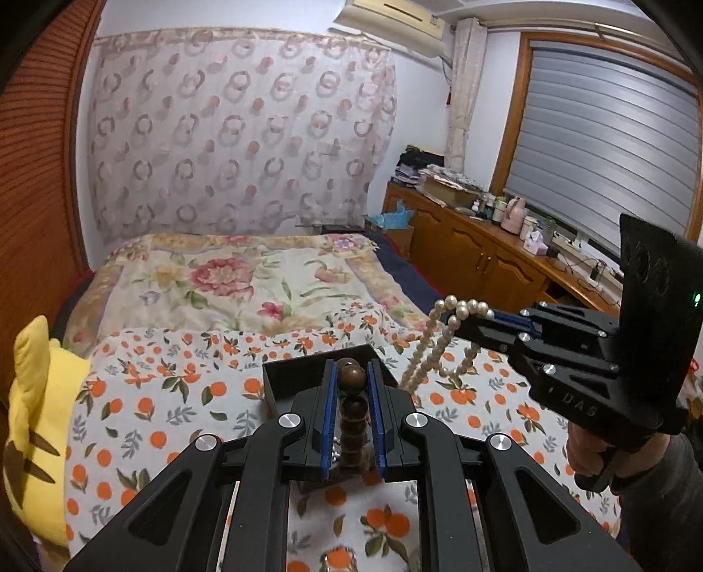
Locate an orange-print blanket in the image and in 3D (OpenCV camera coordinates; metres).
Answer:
(144, 419), at (-0.231, 0.144, 0.211)

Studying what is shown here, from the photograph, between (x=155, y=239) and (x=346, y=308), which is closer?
(x=346, y=308)

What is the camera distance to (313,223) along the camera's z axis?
7.020 ft

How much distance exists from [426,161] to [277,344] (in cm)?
184.6

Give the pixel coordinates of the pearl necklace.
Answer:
(435, 348)

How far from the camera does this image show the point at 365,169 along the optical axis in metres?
2.042

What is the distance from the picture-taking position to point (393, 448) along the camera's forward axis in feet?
0.224

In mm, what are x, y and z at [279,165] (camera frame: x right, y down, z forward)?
(-514, -873, 1792)

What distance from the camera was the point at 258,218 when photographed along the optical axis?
193.4 cm

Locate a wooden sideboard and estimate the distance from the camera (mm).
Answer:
(483, 250), 1471 mm

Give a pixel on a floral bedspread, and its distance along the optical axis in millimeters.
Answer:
(247, 278), 998 millimeters

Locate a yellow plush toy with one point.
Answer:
(32,424)

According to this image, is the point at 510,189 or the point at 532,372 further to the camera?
the point at 510,189

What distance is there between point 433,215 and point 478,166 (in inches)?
24.31

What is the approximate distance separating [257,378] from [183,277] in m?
0.819

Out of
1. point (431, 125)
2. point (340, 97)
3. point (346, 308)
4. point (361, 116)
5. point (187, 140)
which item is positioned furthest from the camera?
point (431, 125)

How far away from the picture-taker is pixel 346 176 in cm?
202.1

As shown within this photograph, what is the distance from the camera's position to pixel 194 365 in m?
0.515

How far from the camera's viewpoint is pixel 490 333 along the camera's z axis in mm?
142

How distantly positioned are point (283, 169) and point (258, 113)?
0.469 meters

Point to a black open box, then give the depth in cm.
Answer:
(281, 374), 27.6 cm

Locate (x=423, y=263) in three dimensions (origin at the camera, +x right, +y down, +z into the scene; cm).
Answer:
(51.7, -16.8, 192.8)

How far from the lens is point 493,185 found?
5.752 ft
